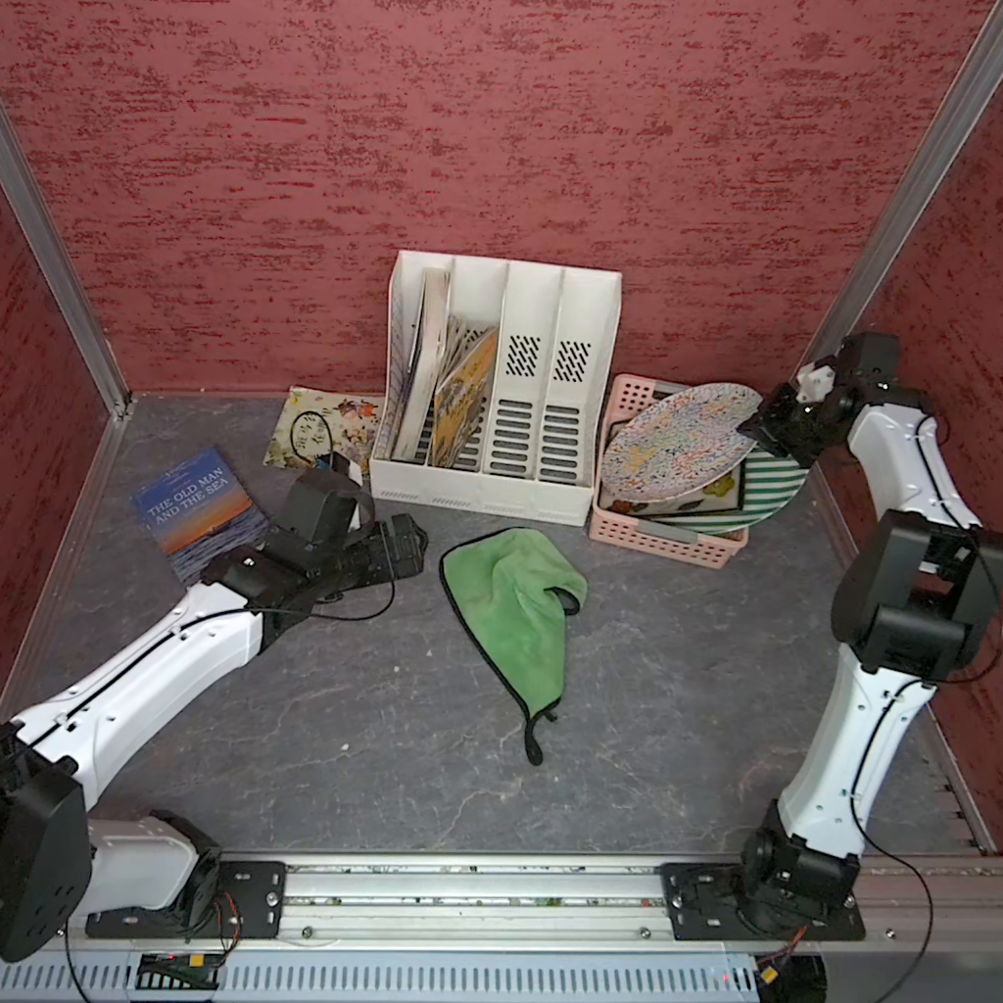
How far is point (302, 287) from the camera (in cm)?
109.8
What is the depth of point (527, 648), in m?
0.936
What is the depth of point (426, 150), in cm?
92.3
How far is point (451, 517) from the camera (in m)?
1.062
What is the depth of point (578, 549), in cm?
105.2
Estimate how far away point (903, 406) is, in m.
0.709
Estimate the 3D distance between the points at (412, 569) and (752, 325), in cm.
76.7
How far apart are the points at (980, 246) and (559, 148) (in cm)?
52.6
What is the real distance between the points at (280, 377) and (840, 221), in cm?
89.9
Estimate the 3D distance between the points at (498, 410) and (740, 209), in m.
0.467
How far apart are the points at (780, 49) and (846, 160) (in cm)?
19.6
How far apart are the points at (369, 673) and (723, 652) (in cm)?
47.2
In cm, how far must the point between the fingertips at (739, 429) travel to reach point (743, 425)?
1.4
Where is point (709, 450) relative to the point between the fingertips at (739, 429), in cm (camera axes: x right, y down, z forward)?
-3.9, 2.9, 0.6
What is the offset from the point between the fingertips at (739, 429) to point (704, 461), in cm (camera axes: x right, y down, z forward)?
-5.0, 4.5, -0.5
